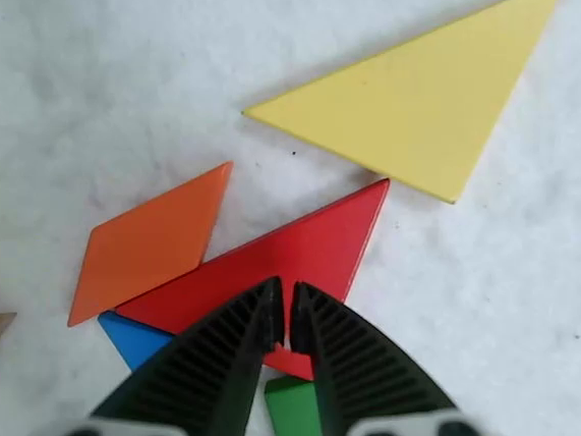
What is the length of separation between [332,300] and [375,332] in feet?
0.054

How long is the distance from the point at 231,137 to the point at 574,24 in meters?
0.107

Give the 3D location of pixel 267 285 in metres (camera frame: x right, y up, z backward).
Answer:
(-0.006, -0.018, -0.123)

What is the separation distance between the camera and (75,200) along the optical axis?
15.1 centimetres

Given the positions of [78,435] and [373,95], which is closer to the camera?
[78,435]

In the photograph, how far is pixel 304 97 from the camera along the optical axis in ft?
0.448

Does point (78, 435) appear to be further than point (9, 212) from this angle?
No

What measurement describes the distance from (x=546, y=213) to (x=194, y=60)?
0.119 metres

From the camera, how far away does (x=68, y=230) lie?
0.153 m

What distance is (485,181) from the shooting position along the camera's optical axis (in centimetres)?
14.2

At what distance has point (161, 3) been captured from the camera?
13.8 cm

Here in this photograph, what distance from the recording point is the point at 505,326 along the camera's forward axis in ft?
0.496

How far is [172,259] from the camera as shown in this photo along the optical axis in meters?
0.148

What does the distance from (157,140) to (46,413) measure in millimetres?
106

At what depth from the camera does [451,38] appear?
130 millimetres

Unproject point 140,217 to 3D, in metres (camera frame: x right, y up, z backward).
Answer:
(-0.047, 0.000, -0.147)

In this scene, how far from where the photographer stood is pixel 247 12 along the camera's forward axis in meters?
0.137

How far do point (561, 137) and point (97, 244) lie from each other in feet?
0.490

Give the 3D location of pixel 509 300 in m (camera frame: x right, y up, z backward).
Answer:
(0.072, -0.027, -0.149)
